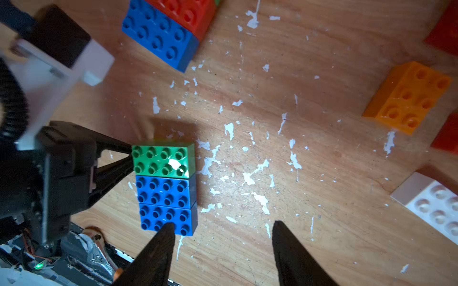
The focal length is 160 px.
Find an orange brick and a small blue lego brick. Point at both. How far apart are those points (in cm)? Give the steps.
Orange brick: pixel (414, 86), depth ≈ 13.1 cm
Small blue lego brick: pixel (156, 32), depth ≈ 14.5 cm
Difference in the image plane ≈ 22.2 cm
Depth difference = 14.5 - 13.1 = 1.4 cm
Distance = sqrt(difference in the image plane^2 + depth difference^2) = sqrt(22.2^2 + 1.4^2) = 22.2 cm
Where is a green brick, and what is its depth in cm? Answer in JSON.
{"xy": [161, 159], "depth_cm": 16.6}
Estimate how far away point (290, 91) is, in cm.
16.8
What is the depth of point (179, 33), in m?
0.14
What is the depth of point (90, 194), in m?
0.15
